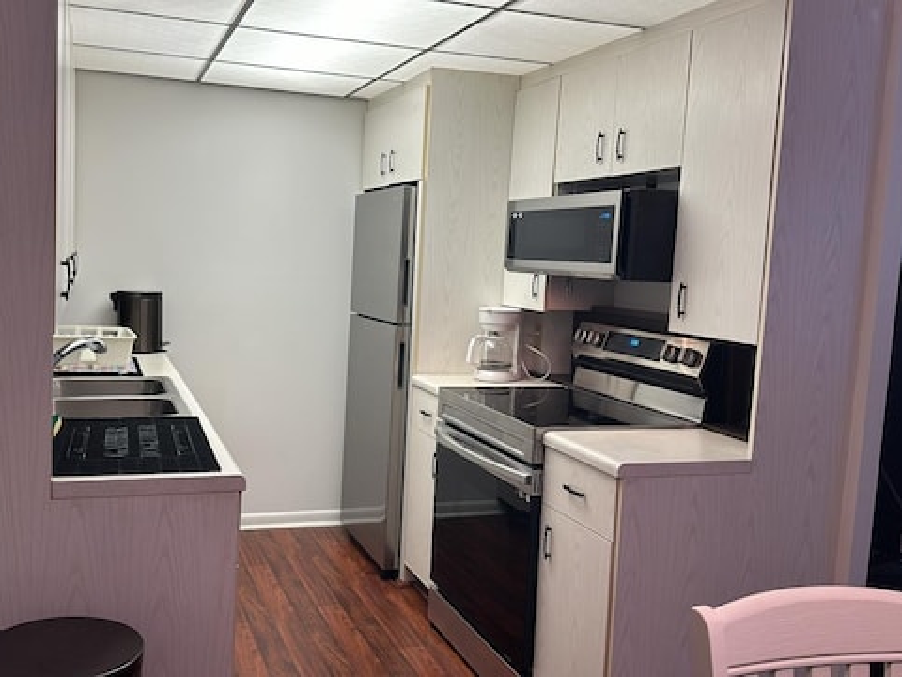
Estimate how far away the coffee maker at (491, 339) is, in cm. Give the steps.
Edge pixels: (493, 305), (493, 382)
Real size ≈ 30.8 cm
Size in the image = 382 - 305 = 77 px
Focal length ≈ 920 px
Distance from the camera = focal length * real size / size in the image = 920 * 30.8 / 77 = 368.0 cm
